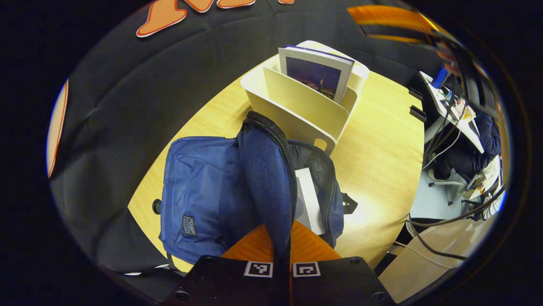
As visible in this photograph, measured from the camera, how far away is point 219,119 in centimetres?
46.7

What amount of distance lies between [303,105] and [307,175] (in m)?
0.20

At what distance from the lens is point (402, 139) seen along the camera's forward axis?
35.5 centimetres

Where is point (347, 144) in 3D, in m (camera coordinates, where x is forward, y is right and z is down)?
(0.381, 0.204, -0.027)

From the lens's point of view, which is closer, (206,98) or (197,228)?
(197,228)

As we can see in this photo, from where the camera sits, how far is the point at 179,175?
31.7cm

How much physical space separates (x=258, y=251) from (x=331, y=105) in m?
0.32

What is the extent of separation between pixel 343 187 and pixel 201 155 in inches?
13.83

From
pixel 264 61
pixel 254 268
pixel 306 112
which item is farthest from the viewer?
pixel 264 61

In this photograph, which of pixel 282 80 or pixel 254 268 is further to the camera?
pixel 282 80

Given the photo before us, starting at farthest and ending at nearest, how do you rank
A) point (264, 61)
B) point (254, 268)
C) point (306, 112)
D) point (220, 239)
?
point (264, 61)
point (306, 112)
point (220, 239)
point (254, 268)

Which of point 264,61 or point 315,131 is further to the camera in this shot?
point 264,61

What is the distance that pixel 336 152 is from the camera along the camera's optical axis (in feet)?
1.24

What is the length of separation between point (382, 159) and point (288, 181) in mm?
373

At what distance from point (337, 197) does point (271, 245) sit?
21.9cm

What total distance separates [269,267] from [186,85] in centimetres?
49.2

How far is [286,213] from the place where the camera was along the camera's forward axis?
0.10 meters

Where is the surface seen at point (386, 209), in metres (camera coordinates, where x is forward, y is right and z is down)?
(0.289, 0.293, 0.161)

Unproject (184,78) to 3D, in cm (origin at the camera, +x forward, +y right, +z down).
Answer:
(34.1, -24.6, -24.0)

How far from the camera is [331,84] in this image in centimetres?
29.2

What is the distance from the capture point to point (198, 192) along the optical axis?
30.7cm

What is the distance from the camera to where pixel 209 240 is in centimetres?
26.2

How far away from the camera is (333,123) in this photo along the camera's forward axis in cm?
33.8
